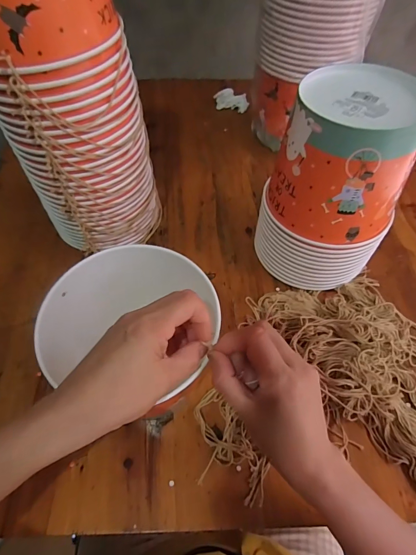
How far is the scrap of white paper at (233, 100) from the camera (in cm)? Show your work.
Edge pixels: (213, 97), (249, 102)
Real size ≈ 7.8 cm
Size in the image = √((249 − 213)² + (102 − 97)²) = 36 px
Focal length ≈ 330 px
Distance from the camera = focal length × real size / size in the image = 330 × 7.8 / 36 = 71.5 cm
